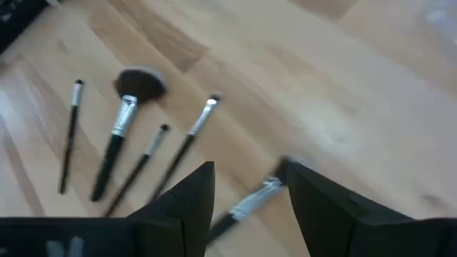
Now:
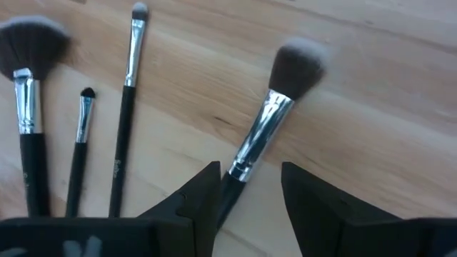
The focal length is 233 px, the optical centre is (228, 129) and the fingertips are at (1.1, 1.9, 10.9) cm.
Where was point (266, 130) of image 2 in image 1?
[262, 197]
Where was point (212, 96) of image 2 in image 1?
[238, 163]
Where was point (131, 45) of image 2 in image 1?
[202, 111]
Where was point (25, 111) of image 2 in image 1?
[121, 120]
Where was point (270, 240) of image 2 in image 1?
out of view
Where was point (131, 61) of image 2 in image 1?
[199, 120]
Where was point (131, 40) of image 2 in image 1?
[204, 109]
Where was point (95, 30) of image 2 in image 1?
[185, 92]
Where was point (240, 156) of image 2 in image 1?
[240, 205]
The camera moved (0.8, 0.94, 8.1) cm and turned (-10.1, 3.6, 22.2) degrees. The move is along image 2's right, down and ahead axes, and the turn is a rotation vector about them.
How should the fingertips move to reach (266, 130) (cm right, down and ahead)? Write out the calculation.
In image 1: (262, 197)
Lens distortion: small, but there's too little parallax to triangulate reliably
Depth by eye ≈ 11.4 cm
Right of the camera = (x − centre x) × depth / focal length = (266 − 228) × 11.4 / 233 = 1.9 cm
Down from the camera = (y − centre y) × depth / focal length = (130 − 129) × 11.4 / 233 = 0.0 cm
From the fingertips = (right, down, depth) − fingertips = (1.9, 0.0, 11.4) − (1.1, 1.9, 10.9) = (0.8, -1.9, 0.5) cm
If I closed now, would that point be between the fingertips? maybe
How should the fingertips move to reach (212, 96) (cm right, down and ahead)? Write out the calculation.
In image 1: (238, 163)
Lens distortion: small, but there's too little parallax to triangulate reliably
Depth by eye ≈ 12.8 cm
Right of the camera = (x − centre x) × depth / focal length = (212 − 228) × 12.8 / 233 = -0.9 cm
Down from the camera = (y − centre y) × depth / focal length = (96 − 129) × 12.8 / 233 = -1.8 cm
From the fingertips = (right, down, depth) − fingertips = (-0.9, -1.8, 12.8) − (1.1, 1.9, 10.9) = (-2.0, -3.7, 1.9) cm
If I closed now, would that point be between the fingertips? no
